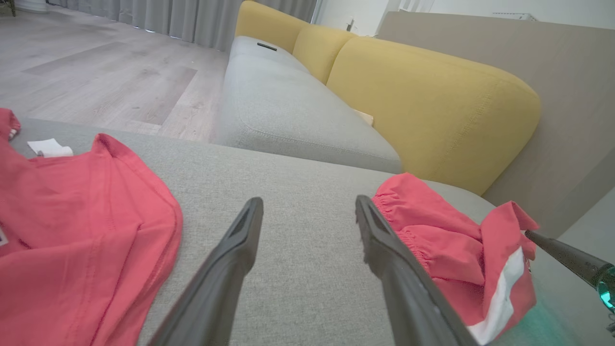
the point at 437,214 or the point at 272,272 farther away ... the point at 437,214
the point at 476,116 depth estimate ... 65.3 cm
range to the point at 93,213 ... 19.0 cm
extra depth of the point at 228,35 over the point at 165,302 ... 297.1 cm
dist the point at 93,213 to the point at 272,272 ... 15.8 cm
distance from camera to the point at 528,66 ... 77.9 cm
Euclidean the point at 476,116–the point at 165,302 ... 80.9 cm
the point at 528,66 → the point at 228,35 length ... 339.1 cm
